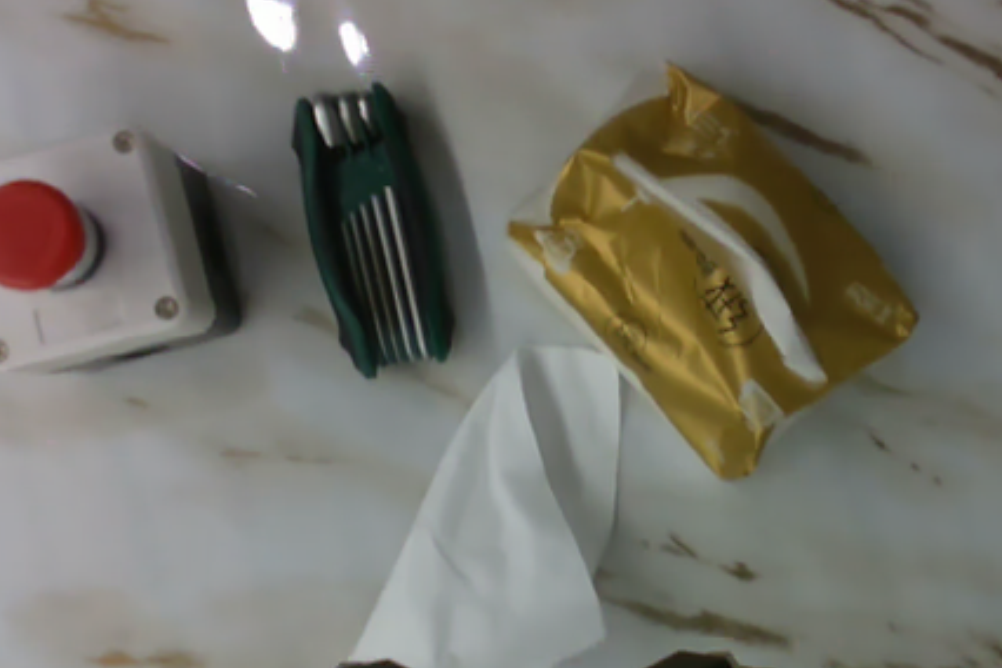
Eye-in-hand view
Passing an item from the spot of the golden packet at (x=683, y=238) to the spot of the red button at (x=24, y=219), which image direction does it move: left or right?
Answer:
left
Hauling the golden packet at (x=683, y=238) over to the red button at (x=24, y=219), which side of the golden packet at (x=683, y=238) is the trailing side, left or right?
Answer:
right
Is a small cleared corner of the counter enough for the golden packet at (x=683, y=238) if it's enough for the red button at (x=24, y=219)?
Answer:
no
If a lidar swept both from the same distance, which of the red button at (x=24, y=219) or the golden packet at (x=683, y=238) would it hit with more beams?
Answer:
the golden packet
